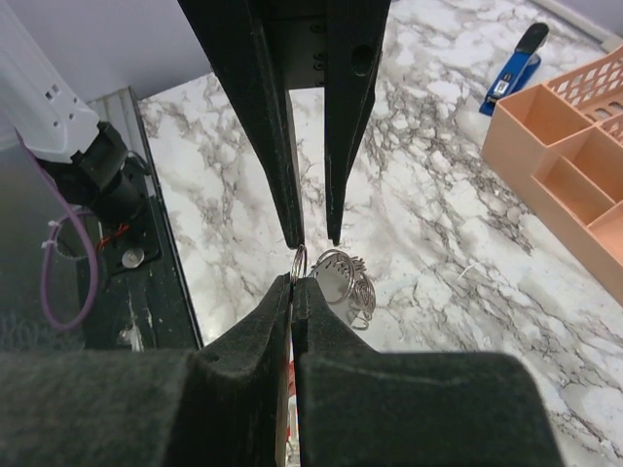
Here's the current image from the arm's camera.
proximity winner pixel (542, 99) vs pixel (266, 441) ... Pixel (266, 441).
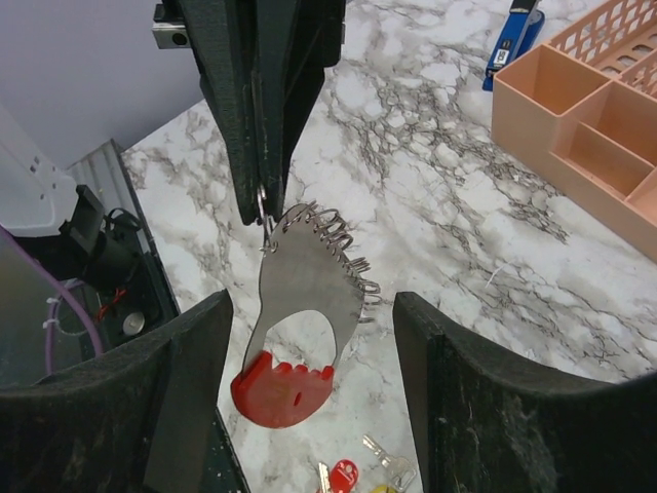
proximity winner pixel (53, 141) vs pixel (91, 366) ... Pixel (91, 366).
